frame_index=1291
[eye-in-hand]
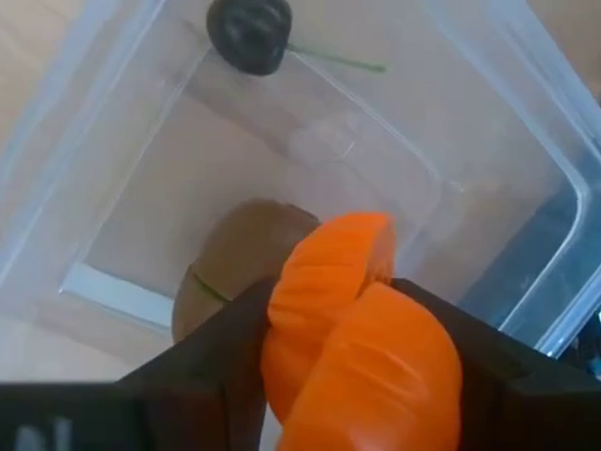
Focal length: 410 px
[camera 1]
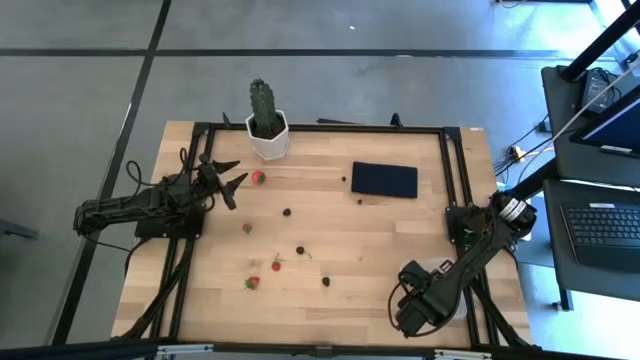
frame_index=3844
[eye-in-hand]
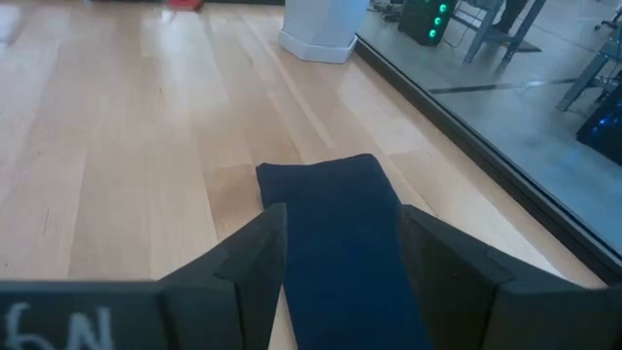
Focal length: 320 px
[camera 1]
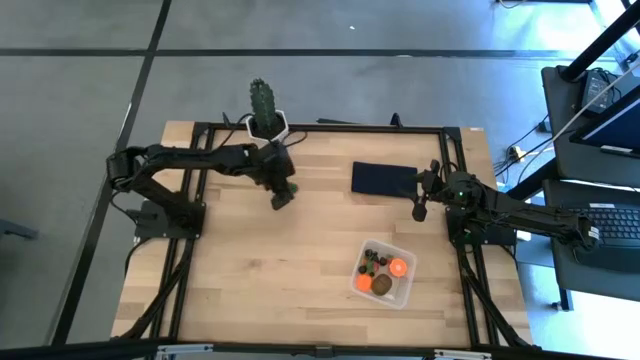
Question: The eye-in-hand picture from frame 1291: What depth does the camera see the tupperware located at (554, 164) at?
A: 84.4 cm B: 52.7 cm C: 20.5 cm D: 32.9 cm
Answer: C

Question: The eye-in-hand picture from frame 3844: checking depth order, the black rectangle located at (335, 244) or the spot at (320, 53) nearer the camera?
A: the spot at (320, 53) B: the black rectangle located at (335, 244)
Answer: B

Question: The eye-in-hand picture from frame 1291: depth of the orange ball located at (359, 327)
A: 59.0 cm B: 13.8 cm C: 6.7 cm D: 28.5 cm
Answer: C

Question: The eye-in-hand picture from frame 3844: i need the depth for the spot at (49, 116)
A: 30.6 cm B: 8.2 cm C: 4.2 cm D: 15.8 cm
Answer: A

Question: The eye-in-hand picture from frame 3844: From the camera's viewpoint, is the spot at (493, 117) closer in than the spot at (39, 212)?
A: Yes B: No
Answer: B

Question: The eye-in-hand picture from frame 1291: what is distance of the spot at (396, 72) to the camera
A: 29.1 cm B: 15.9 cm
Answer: B

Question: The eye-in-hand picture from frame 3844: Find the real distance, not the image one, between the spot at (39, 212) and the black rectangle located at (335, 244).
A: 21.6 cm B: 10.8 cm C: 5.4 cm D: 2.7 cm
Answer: A

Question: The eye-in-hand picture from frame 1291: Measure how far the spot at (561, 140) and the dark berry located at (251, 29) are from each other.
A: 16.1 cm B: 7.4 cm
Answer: A

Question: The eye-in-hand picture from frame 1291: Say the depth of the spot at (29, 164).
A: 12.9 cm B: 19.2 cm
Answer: A

